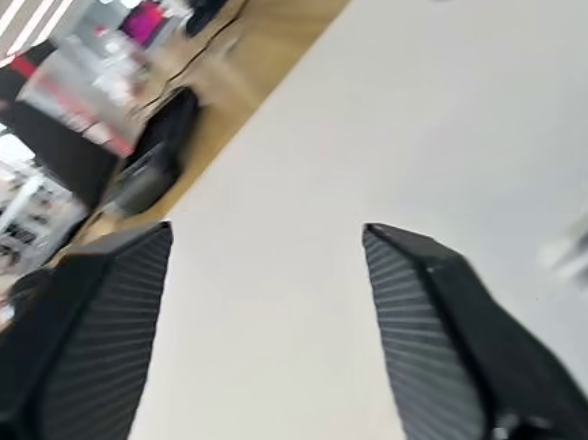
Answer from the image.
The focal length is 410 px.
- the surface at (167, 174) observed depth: 405 millimetres.
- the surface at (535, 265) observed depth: 119 millimetres.
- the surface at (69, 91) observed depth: 552 millimetres.
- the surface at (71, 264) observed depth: 70 millimetres.
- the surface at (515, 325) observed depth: 62 millimetres.
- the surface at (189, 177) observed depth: 418 millimetres.
